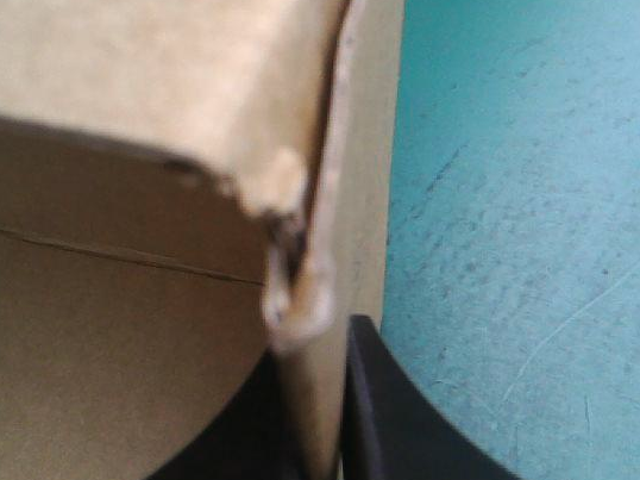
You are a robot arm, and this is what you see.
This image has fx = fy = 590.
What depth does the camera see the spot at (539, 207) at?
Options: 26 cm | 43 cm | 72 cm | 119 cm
26 cm
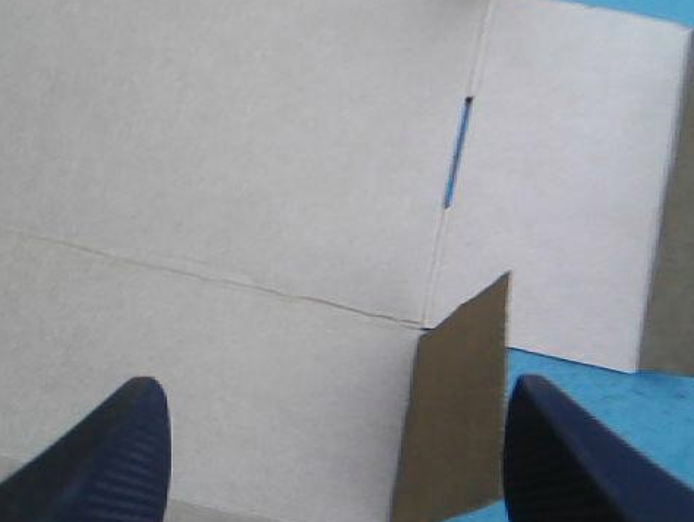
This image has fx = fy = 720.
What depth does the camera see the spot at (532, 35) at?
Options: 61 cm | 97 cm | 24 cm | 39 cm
39 cm
